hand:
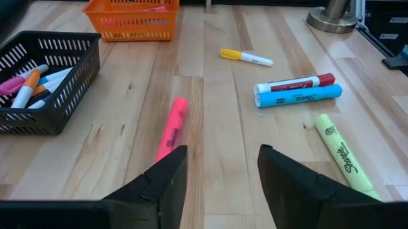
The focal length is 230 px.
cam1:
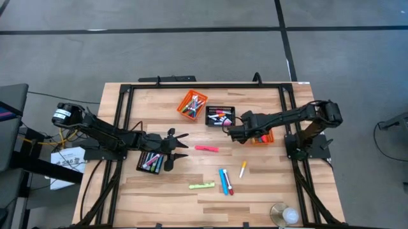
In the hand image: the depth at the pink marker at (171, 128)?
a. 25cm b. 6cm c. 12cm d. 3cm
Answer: a. 25cm
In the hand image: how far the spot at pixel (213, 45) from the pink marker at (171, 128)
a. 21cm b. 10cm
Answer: a. 21cm
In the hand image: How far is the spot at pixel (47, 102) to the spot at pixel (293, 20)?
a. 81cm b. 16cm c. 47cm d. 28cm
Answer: c. 47cm
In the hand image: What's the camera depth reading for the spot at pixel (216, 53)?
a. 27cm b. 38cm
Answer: b. 38cm
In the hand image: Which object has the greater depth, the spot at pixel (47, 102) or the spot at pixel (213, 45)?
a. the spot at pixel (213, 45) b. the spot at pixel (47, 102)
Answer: a. the spot at pixel (213, 45)
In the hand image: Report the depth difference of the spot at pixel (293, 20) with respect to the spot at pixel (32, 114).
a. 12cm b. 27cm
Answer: b. 27cm
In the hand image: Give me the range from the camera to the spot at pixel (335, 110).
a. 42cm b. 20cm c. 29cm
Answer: c. 29cm
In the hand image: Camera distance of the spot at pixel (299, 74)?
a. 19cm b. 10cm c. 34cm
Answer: c. 34cm
